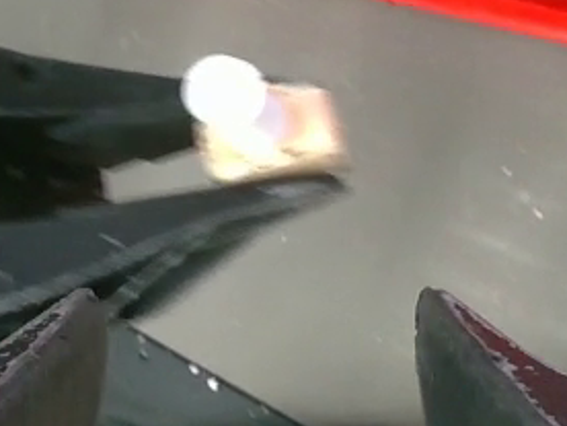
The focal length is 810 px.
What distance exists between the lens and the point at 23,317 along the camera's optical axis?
190 mm

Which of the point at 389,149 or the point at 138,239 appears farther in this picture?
the point at 389,149

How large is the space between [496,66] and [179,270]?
0.280 meters

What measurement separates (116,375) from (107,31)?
237mm

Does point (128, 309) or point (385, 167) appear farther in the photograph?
point (385, 167)

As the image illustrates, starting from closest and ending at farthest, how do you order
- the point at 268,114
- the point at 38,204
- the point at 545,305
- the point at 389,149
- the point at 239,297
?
the point at 268,114 < the point at 38,204 < the point at 545,305 < the point at 389,149 < the point at 239,297

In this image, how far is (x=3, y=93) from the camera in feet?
0.637

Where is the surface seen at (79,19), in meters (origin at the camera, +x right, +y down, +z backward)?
(-0.144, -0.136, -0.562)

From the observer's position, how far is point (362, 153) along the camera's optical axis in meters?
0.481

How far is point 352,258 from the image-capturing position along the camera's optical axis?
1.598 feet

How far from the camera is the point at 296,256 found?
0.502 metres

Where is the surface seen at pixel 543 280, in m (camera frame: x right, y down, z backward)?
(0.142, 0.037, -0.442)

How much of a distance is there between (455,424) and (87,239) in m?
0.106

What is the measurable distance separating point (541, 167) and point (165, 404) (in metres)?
0.286

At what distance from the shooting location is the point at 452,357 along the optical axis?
0.122 meters

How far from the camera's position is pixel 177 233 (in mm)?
203

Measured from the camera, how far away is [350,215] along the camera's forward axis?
1.594 ft

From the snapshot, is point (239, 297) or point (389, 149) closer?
point (389, 149)

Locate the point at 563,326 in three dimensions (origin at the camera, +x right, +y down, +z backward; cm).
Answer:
(15.2, 6.1, -43.9)

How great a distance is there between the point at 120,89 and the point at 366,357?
31.4 centimetres

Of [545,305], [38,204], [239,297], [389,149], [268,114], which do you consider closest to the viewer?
[268,114]

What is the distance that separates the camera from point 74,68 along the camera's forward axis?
0.676 ft

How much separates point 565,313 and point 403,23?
0.187m
